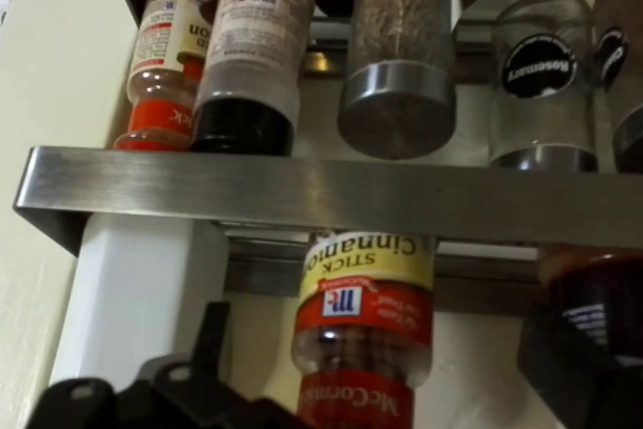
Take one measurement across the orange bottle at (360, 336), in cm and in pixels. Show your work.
Actual span ≈ 4.3 cm
Endpoints: (293, 336), (433, 338)
Apparent span = √((433 - 293)² + (338 - 336)²) = 140 px
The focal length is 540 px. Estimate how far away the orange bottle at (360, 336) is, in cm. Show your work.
Depth = focal length × actual span / apparent span = 540 × 4.3 / 140 = 16.6 cm
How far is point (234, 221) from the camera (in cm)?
18.0
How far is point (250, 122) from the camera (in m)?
0.210
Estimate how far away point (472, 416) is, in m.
0.233
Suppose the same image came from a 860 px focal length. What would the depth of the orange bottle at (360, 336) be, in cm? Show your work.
Depth = focal length × actual span / apparent span = 860 × 4.3 / 140 = 26.4 cm
